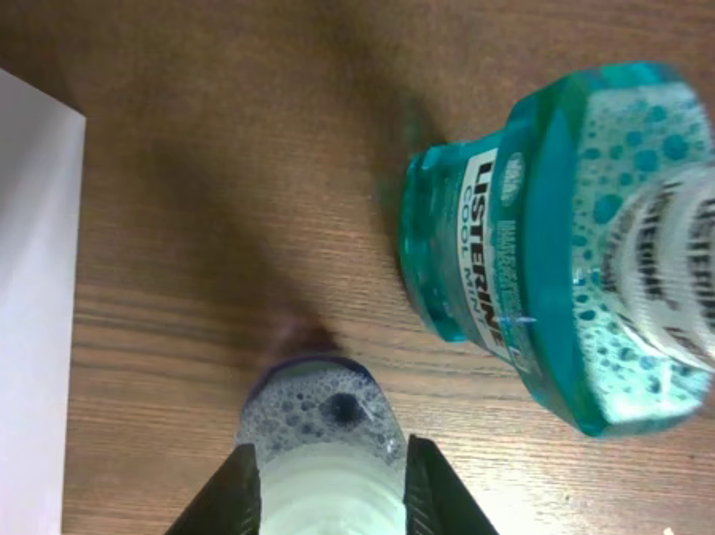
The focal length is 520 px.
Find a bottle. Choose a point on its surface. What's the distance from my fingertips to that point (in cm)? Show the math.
Where the fingertips would meet: pixel (312, 474), depth: about 9.5 cm
Bottle: pixel (545, 227), depth: about 9.9 cm
Forward = object depth - fingertip depth = 9.9 - 9.5 = 0.4 cm
Right of the fingertips: about 4.5 cm
Down from the fingertips: about -4.6 cm
Distance = sqrt(forward^2 + right^2 + down^2) = sqrt(0.4^2 + 4.5^2 + (-4.6)^2) = 6.4 cm
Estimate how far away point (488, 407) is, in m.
0.24
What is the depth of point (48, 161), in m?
0.18
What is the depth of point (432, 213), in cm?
18.1
